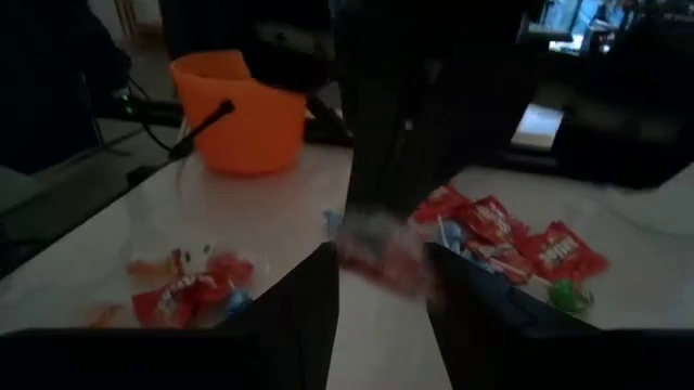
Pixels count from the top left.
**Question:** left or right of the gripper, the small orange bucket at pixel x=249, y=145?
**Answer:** left

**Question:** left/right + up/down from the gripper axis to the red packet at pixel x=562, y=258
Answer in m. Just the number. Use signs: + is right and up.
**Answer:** 0.202, -0.126

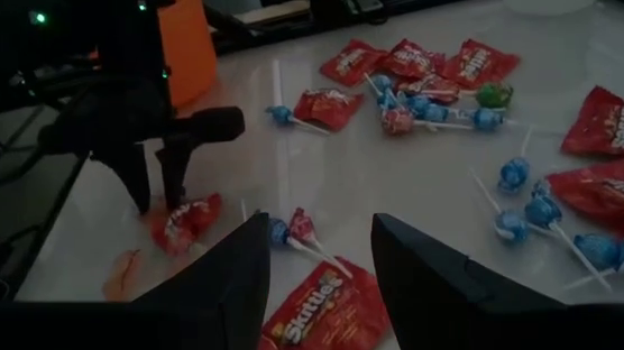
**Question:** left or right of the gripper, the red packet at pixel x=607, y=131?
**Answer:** right

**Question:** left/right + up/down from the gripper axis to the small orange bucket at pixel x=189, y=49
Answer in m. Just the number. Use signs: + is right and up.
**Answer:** -0.144, 0.030

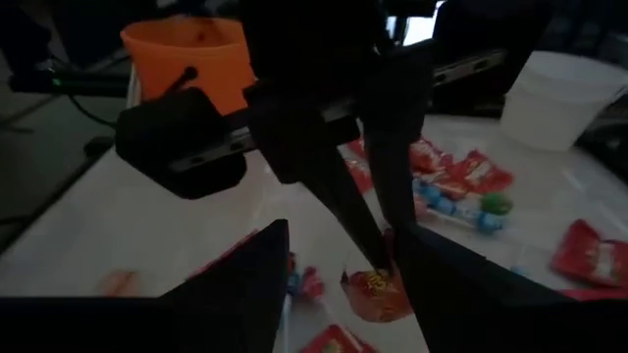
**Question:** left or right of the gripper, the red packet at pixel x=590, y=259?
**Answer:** right

